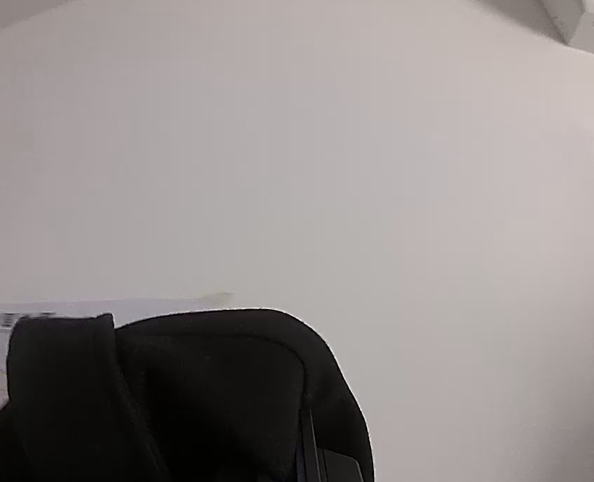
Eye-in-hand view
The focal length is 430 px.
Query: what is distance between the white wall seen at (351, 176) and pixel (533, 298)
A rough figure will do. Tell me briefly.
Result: Roughly 13 in in a straight line.
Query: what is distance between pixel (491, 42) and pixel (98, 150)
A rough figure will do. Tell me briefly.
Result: Roughly 32 in in a straight line.
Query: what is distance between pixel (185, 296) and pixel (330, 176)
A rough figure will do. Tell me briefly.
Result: Roughly 11 in in a straight line.
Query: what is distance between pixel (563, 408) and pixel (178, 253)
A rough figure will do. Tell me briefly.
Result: Roughly 24 in in a straight line.
